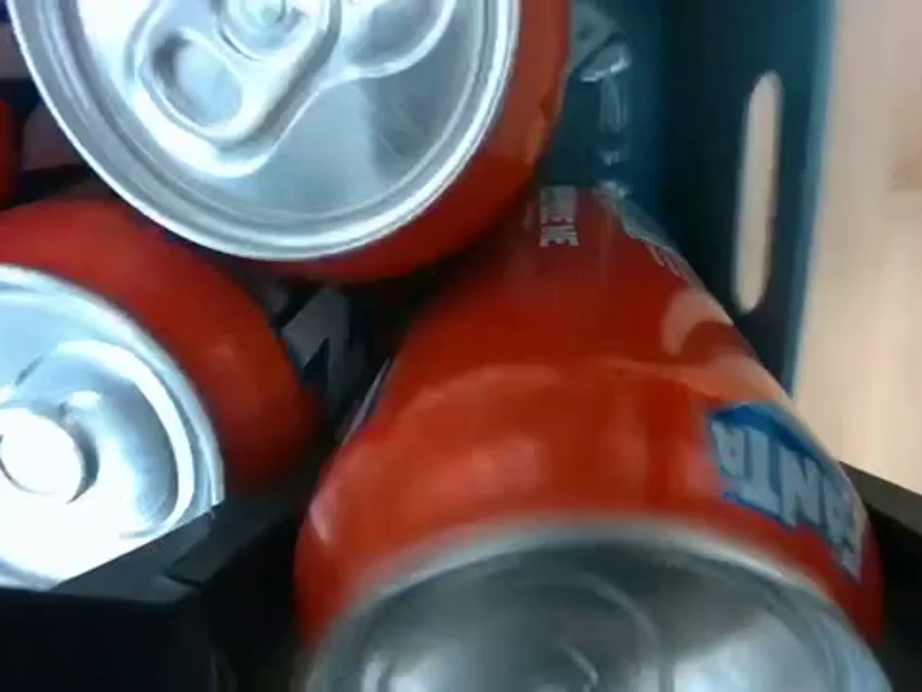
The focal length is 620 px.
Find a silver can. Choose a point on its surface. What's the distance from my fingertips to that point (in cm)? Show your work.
Where the fingertips would meet: pixel (566, 461), depth ≈ 11.0 cm
Silver can: pixel (600, 606), depth ≈ 5.6 cm
Forward = object depth − fingertip depth = 5.6 − 11.0 = -5.4 cm
Right of the fingertips ≈ -0.2 cm
Down from the fingertips ≈ 0.4 cm
Distance = √(forward² + right² + down²) = √((-5.4)² + (-0.2)² + 0.4²) = 5.4 cm
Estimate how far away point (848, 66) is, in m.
0.171
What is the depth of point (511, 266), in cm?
9.3
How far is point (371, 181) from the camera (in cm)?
6.7
